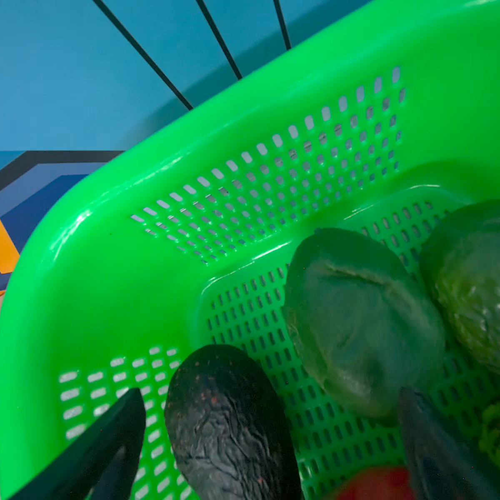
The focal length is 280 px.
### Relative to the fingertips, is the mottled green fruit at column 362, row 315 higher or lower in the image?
In the image, the mottled green fruit at column 362, row 315 appears higher than the fingertips.

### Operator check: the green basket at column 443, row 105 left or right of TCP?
For the green basket at column 443, row 105, it's right.

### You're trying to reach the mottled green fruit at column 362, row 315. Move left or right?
I'm going with right.

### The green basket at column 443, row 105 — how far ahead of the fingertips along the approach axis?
7.3 cm ahead.

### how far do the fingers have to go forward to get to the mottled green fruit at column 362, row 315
Estimated 2.9 cm.

